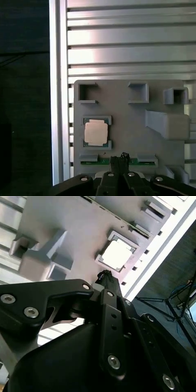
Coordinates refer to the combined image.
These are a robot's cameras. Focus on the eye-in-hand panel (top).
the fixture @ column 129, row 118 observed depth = 31.6cm.
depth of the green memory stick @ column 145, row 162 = 28.9cm.
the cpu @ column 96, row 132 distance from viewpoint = 30.5cm.
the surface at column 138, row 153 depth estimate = 31.2cm.
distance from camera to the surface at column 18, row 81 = 123.5cm.
